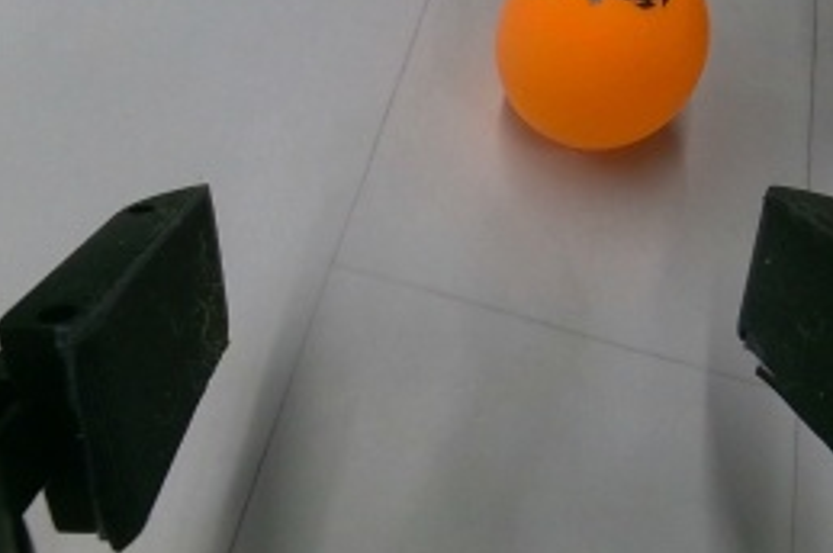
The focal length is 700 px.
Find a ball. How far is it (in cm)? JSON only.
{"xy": [603, 36], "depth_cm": 11.7}
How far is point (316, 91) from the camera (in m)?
0.151
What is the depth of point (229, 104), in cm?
14.7
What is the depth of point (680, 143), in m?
0.155
